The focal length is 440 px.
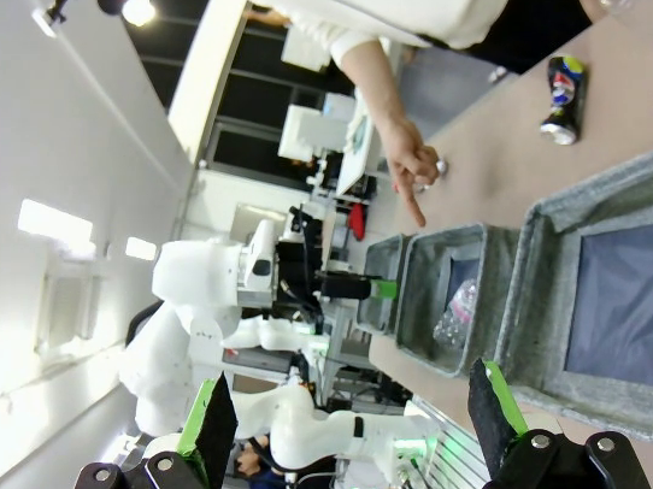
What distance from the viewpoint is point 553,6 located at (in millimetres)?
644

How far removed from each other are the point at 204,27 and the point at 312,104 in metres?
1.93

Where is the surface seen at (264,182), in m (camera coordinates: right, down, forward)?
(-0.843, -0.845, 5.947)

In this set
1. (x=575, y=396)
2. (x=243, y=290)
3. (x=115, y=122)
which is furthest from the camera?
(x=115, y=122)

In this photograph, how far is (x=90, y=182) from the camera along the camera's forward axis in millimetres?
2989

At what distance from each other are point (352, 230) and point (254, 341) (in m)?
3.36

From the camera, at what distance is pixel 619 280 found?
384 mm

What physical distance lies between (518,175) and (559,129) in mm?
158

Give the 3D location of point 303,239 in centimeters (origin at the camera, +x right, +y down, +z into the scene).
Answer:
(-3.2, -0.7, 59.9)

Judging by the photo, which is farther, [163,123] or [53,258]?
[163,123]

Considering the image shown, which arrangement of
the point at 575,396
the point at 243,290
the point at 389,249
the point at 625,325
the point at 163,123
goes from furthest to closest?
the point at 163,123 > the point at 389,249 > the point at 243,290 > the point at 575,396 > the point at 625,325

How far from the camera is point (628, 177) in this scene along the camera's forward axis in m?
0.33

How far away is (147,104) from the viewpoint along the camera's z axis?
374.9cm

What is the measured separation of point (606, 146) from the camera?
443 millimetres

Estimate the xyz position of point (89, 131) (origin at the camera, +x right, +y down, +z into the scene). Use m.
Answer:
(-1.689, -0.818, 2.788)

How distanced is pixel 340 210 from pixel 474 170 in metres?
5.23

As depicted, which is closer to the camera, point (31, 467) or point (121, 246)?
point (31, 467)

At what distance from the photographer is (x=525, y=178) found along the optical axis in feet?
2.04

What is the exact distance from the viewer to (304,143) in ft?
17.30

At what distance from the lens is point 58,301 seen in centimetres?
273.8

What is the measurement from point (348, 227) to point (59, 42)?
14.585 feet

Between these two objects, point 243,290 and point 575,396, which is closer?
point 575,396

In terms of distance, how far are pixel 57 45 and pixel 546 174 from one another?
2.60 m
